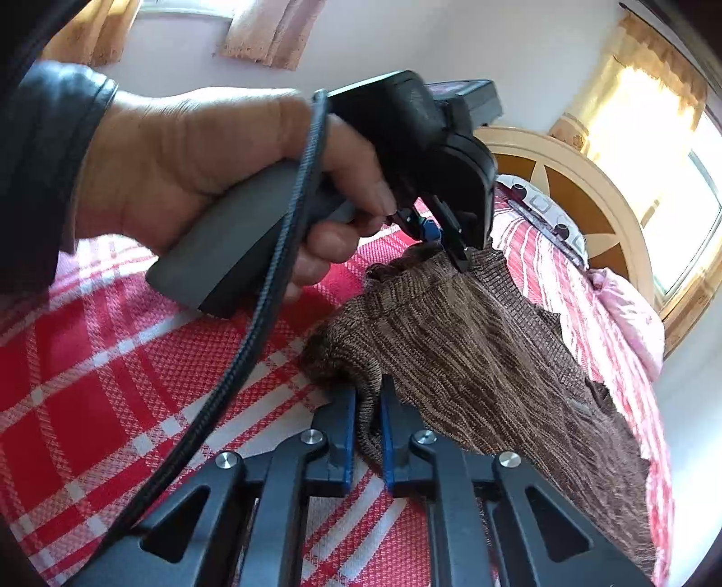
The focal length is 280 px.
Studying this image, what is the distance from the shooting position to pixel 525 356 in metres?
0.198

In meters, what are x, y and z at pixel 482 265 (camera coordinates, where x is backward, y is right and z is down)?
(-0.246, 0.113, -0.043)

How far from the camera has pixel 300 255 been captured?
115 mm

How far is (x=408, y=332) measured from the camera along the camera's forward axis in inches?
6.19

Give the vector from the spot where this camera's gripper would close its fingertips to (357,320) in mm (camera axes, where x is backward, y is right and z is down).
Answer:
(-16, -5, -31)

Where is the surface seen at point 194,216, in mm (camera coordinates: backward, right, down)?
(-95, -71, -39)

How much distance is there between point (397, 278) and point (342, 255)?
55 mm

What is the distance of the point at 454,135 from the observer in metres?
0.107

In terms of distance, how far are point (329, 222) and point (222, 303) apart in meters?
0.057

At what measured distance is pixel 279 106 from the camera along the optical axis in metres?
0.078

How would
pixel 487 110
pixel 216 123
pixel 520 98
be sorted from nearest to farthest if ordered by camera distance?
pixel 216 123
pixel 487 110
pixel 520 98

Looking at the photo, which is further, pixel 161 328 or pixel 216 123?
pixel 161 328

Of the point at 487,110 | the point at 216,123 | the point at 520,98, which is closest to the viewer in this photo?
the point at 216,123

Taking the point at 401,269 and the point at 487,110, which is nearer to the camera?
the point at 487,110

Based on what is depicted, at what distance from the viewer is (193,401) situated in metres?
0.089

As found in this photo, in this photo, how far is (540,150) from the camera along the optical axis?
45.99 inches

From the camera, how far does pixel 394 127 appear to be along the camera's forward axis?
0.088m

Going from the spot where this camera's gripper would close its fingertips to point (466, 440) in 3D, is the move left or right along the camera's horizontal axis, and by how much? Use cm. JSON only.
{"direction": "right", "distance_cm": 5.3}

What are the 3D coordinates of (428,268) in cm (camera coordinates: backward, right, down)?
(-19.3, 4.5, -3.0)

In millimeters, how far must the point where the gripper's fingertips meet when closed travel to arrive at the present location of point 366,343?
23

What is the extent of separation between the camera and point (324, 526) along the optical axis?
7.8 centimetres

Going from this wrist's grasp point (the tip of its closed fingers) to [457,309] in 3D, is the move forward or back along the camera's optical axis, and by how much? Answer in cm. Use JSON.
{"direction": "forward", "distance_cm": 5.5}

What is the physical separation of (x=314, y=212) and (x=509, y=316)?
0.631ft

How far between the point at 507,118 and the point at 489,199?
1.796 m

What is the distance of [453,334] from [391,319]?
4.3cm

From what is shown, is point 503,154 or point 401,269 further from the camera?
point 503,154

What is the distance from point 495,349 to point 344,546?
0.527 ft
